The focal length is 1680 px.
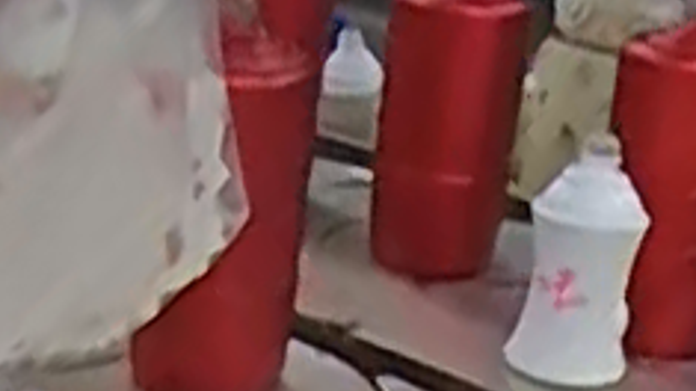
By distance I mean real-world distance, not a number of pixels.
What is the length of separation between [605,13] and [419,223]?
278 millimetres

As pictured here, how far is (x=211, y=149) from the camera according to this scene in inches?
23.51

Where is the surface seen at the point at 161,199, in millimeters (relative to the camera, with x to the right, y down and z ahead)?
(-63, 1, 566)

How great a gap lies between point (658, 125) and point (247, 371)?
26.8 cm

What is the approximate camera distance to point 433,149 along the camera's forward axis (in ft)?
3.227

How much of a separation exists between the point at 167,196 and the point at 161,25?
7.2 centimetres

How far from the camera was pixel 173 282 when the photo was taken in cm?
59.4

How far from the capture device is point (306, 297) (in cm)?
85.6

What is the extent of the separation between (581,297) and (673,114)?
0.134 meters

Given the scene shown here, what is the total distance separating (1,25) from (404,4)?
0.467 metres

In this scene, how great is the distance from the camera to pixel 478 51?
0.963 metres

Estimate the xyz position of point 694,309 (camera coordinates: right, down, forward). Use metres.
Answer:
(0.188, 0.062, 0.926)

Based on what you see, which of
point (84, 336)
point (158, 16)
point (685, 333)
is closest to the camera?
point (158, 16)

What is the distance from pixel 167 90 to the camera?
0.546 metres

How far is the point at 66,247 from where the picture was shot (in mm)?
545

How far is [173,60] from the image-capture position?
545 mm

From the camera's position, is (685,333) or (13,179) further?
(685,333)

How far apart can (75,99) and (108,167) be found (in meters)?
0.028

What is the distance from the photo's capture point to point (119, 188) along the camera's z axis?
0.547m

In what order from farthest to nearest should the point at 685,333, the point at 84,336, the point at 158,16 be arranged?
the point at 685,333 → the point at 84,336 → the point at 158,16

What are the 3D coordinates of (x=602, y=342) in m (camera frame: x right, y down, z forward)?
(0.125, 0.072, 0.834)

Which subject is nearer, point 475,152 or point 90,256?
point 90,256

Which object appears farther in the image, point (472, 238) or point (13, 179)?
point (472, 238)
